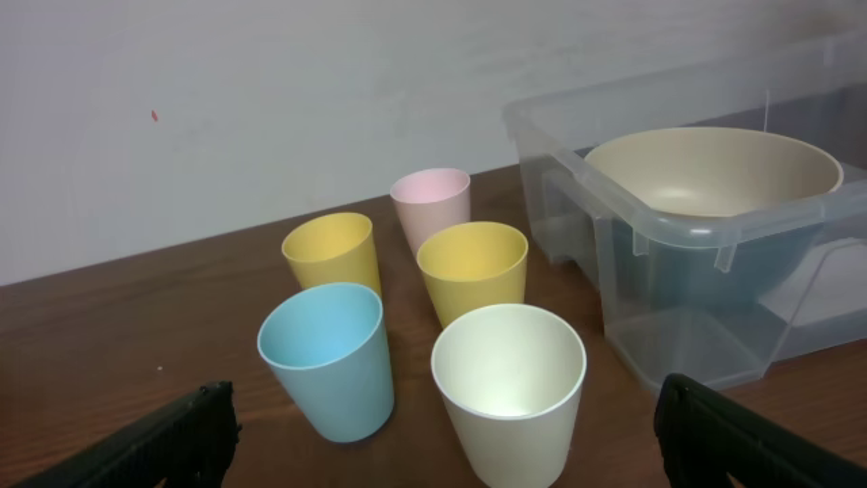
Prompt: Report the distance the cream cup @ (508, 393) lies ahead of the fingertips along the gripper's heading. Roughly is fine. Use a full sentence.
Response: Ignoring sideways offset, the cream cup @ (508, 393) is ahead of the fingertips along the tool axis by 14 cm.

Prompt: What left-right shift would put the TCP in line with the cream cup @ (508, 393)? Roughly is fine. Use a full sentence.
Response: The lateral move that lines the hand up with the cream cup @ (508, 393) is 5 cm to the right.

